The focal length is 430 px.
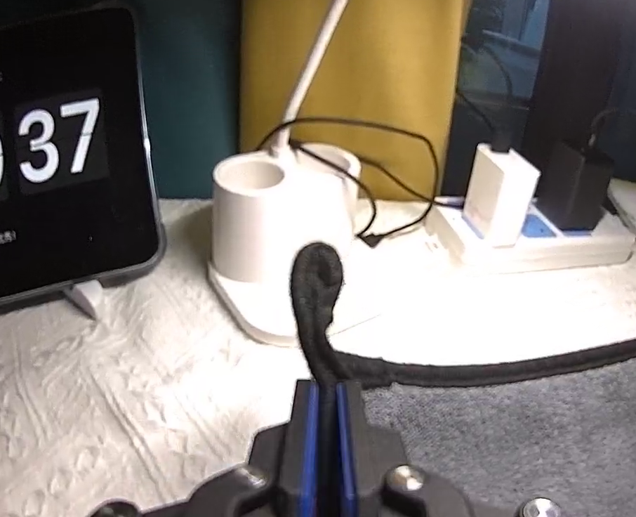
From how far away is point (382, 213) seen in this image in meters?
0.340

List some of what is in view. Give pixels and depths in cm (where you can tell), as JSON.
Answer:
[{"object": "cup", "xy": [271, 248], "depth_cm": 24.5}, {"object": "white quilted table cover", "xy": [11, 452], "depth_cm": 15.2}, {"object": "grey towel", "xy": [608, 452]}]

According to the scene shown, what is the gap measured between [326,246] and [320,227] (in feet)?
0.366

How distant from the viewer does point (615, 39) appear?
0.360 m

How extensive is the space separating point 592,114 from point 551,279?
26.4 cm

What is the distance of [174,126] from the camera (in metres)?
0.299

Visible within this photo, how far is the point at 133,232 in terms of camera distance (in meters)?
0.252

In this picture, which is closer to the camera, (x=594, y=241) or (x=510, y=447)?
(x=510, y=447)

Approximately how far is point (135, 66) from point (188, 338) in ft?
0.578

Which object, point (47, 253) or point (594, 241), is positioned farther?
point (594, 241)

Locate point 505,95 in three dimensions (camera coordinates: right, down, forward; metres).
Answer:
(0.236, -0.211, 0.485)

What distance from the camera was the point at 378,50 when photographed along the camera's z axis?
25.0 centimetres

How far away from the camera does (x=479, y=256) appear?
28.5cm

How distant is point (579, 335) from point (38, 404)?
0.325 meters

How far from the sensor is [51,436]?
6.46 inches

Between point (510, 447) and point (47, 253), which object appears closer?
point (510, 447)

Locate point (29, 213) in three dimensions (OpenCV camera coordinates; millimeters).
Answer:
(-177, -30, 222)

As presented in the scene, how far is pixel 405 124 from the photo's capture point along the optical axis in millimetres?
289
